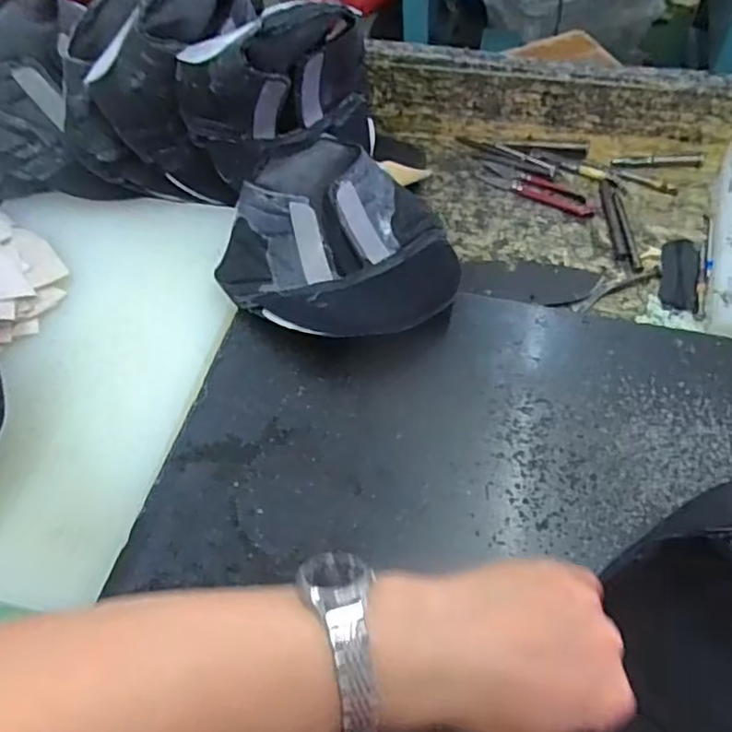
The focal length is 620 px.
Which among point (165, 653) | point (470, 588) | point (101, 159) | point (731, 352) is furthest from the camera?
point (101, 159)

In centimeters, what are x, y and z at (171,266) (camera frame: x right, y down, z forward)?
(-16.2, -8.2, 51.7)

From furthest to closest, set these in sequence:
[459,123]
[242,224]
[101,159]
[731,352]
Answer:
[459,123] > [101,159] > [242,224] > [731,352]

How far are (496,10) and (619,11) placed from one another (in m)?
0.410

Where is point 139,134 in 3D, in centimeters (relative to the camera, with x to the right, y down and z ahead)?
(-19.0, -19.5, 52.2)

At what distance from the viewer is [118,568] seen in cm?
37.5

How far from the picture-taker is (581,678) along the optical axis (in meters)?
0.238

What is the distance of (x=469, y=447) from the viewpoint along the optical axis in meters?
0.401

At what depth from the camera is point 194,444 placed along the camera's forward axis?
0.416 m

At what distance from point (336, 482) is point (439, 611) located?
16.4cm

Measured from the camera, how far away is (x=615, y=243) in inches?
20.66

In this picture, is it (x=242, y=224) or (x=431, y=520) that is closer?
(x=431, y=520)

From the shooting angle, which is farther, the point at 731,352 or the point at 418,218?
the point at 418,218

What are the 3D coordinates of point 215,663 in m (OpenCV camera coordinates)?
(-0.051, 0.100, 0.209)

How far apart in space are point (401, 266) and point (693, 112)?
30.2cm

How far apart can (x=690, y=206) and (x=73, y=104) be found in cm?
53.7

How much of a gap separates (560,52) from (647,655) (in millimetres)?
1130

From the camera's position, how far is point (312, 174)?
49.8 cm

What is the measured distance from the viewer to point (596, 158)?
596mm

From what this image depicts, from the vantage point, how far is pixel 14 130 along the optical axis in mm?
553

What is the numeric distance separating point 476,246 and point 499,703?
0.389 metres

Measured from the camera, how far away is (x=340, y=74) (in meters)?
0.572

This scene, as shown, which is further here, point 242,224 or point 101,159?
point 101,159
